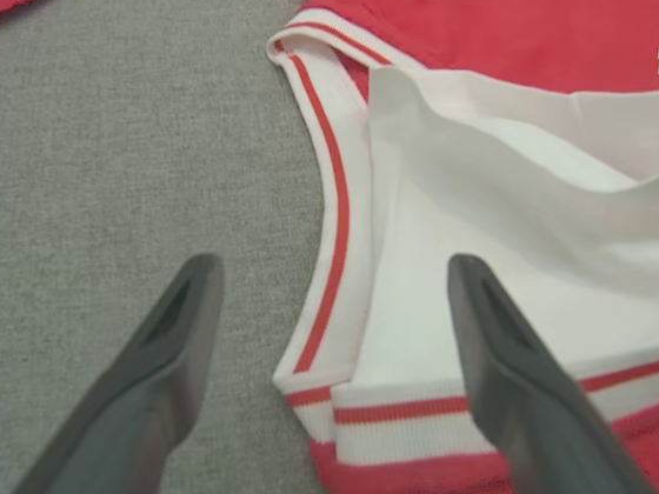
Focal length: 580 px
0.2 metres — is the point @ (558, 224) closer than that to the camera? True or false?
true
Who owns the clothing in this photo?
The photo can't tell me who owns it.
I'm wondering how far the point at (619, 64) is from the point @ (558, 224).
0.116 metres
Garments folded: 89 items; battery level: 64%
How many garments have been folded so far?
89 items
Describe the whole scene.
Red and white fabric with striped, ribbed-looking edges lies on a grey woven surface. Two dark, blurry gripper fingers reach in from the bottom of the view, one over the grey surface and one over the fabric.
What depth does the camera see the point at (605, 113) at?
0.166 metres
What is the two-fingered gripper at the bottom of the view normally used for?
It is normally used for grasping and holding objects.
